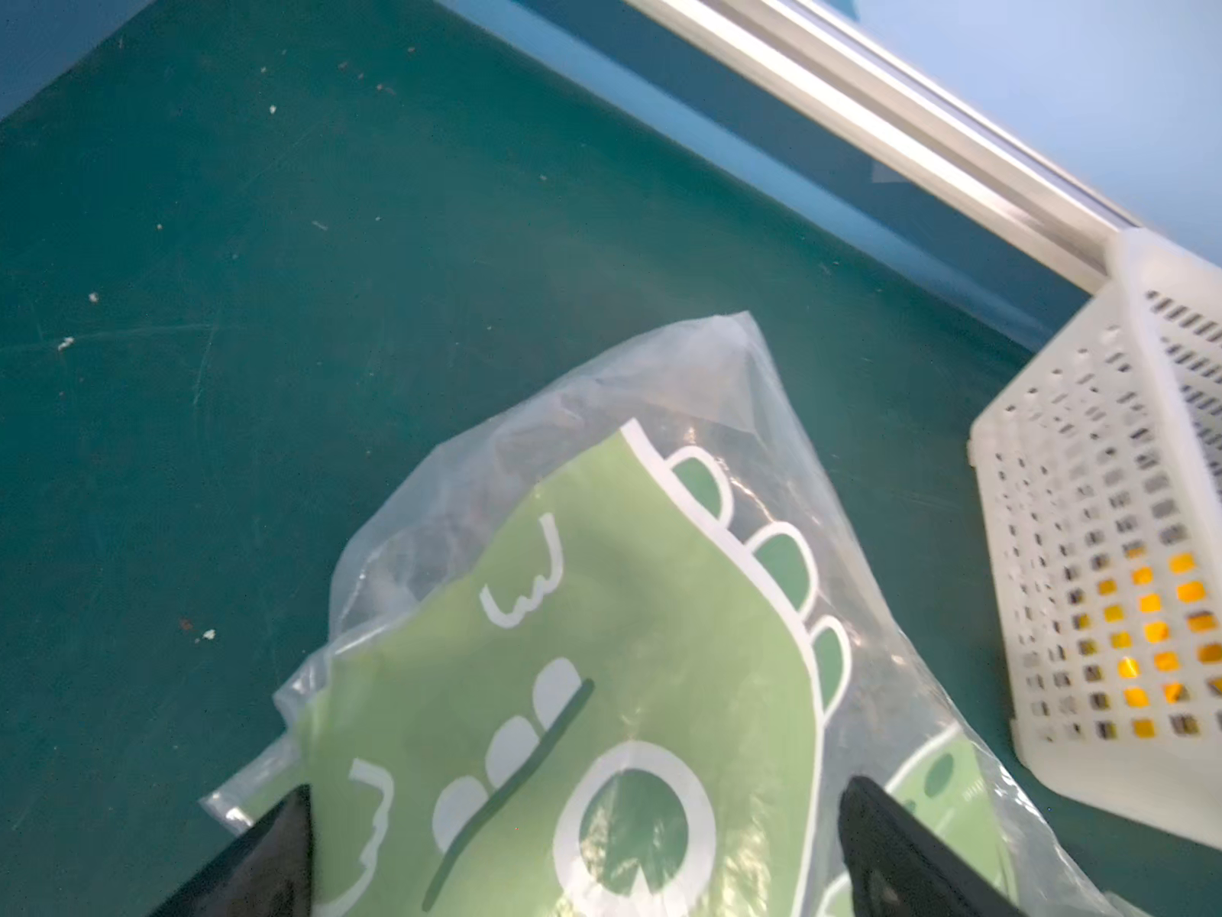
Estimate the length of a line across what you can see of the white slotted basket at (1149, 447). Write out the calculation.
Actual size ~ 24.1 cm
Edge pixels: (1147, 232), (1147, 823)
Size in pixels = 823 - 232 = 591 px
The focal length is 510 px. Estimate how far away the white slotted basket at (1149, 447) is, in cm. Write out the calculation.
Depth = focal length * actual size / size in pixels = 510 * 24.1 / 591 = 20.8 cm
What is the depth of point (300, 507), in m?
0.18
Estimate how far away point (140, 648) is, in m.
0.16
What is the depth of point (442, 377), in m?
0.22
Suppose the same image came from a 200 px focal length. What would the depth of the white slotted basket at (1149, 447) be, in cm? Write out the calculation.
Depth = focal length * actual size / size in pixels = 200 * 24.1 / 591 = 8.2 cm
